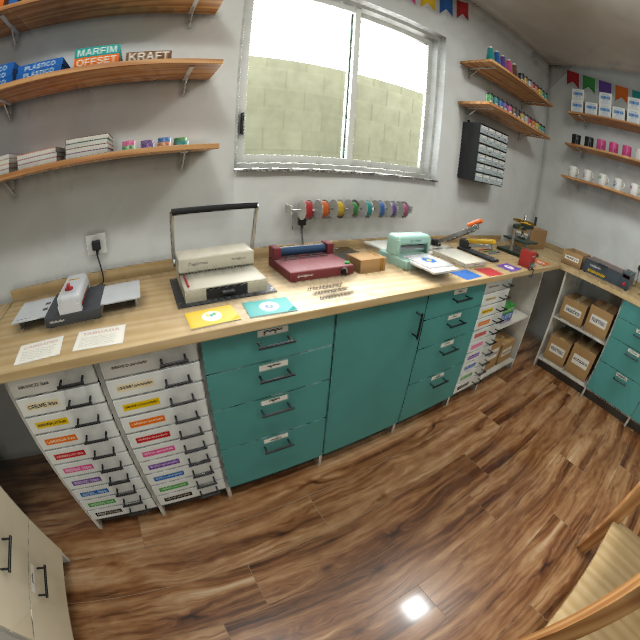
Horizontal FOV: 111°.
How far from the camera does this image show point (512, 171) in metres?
2.12

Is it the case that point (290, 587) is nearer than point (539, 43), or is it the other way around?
point (290, 587)

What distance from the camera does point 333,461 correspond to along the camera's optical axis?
4.944 feet

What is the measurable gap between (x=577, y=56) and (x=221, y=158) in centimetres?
287.1

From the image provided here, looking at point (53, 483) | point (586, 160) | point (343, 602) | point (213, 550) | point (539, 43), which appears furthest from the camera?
point (586, 160)

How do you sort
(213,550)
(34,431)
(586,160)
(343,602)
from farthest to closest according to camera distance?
1. (586,160)
2. (213,550)
3. (343,602)
4. (34,431)

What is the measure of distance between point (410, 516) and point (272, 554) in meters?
0.61

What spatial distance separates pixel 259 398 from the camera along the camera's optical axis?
108.5cm

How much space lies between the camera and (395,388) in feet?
4.82

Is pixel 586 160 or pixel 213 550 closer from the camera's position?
pixel 213 550

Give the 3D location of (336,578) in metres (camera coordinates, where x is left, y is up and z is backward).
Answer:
(-0.062, -0.967, -0.972)

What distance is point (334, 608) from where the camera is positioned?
0.86 metres

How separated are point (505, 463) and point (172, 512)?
1.66 meters

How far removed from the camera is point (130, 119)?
928mm

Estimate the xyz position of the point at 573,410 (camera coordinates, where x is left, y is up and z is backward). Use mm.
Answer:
(-1806, -645, -1809)

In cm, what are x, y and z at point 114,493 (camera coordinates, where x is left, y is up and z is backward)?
(76.5, -64.6, -94.5)

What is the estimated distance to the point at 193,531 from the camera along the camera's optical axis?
109.3 centimetres

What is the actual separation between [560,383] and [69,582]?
10.598 feet

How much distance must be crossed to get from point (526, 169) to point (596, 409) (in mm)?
2009

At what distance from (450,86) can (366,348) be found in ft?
5.38

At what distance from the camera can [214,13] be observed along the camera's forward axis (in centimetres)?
84.3

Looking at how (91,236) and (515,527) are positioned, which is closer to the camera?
(91,236)

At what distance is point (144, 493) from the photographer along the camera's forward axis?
1016 mm
